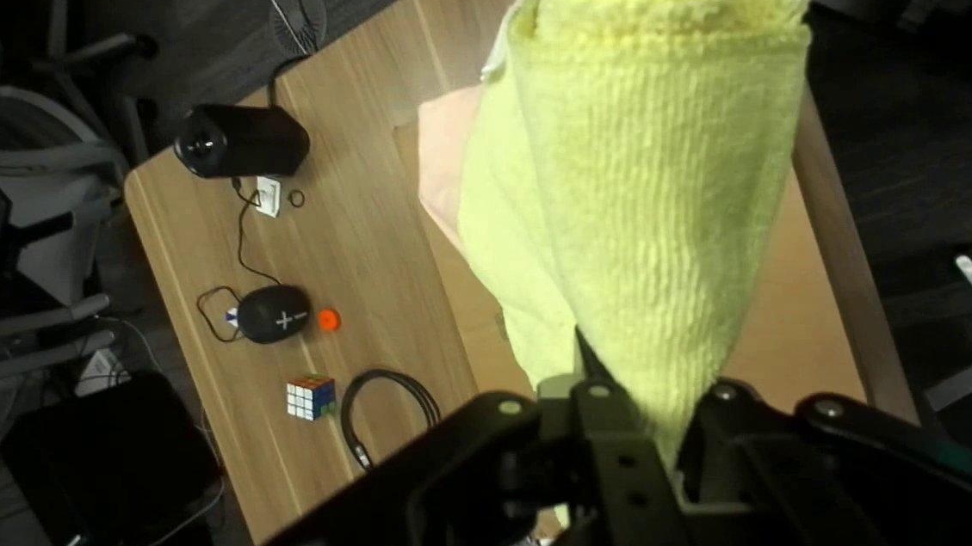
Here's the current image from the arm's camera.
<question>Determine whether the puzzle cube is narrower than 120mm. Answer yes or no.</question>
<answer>Yes</answer>
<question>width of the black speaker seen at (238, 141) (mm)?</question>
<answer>108</answer>
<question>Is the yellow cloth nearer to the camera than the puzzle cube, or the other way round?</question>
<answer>yellow cloth</answer>
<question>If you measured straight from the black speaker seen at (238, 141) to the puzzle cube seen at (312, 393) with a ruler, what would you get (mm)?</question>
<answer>435</answer>
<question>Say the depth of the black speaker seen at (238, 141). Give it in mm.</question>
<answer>936</answer>
